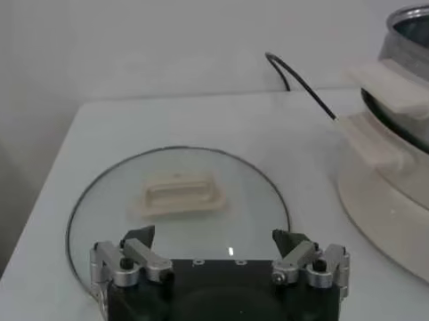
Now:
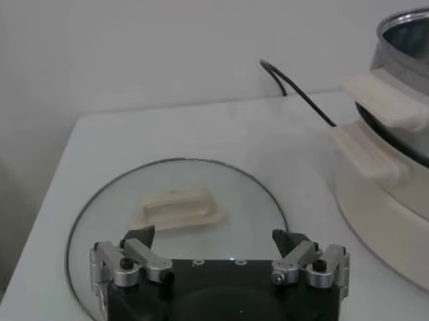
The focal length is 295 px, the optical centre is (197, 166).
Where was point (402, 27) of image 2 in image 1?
[411, 22]
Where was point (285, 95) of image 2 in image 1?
[288, 90]
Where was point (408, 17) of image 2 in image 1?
[417, 12]
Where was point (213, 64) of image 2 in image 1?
[218, 55]
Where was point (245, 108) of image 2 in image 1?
[248, 101]
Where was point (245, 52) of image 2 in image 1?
[251, 44]
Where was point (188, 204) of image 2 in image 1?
[191, 189]
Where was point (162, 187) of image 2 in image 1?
[164, 173]
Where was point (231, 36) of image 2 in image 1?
[238, 27]
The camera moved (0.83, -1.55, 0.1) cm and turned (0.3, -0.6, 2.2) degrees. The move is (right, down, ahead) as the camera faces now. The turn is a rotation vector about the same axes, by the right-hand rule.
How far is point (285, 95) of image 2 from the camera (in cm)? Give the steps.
Match in image 1: (288, 90)
Lens distortion: small
Corrected for the turn = (288, 90) rotated by (-0.3, 0.6, -2.2) degrees = (288, 88)
Shift in y = 88 − 95 = -7 px, too small to triangulate
Depth ≈ 64.9 cm
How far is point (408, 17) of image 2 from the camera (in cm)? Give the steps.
Match in image 1: (417, 12)
Lens distortion: small
Corrected for the turn = (417, 12) rotated by (-0.3, 0.6, -2.2) degrees = (415, 4)
Shift in y = 4 − 17 = -13 px
Pixels from centre = 4 − 166 = -162 px
Depth = (focal length × move down − pixels from centre × move ahead) / shift = (295 × (-1.55) − (-162) × 0.1) / (-13) = (-457.25 − (-16.2)) / (-13) = -441.05 / (-13) = 33.9 cm
